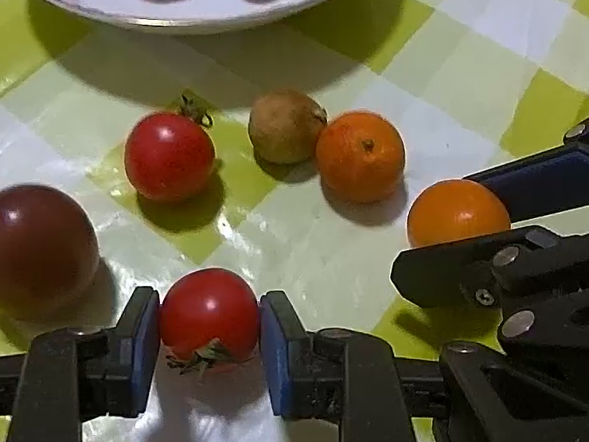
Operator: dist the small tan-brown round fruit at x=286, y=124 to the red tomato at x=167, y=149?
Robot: Estimated: 4.2 cm.
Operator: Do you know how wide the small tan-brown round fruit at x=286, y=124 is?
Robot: I'd estimate 2.5 cm.
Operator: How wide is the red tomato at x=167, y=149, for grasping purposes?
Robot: I'd estimate 3.0 cm.
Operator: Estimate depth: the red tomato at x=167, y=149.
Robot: Approximately 19.3 cm.
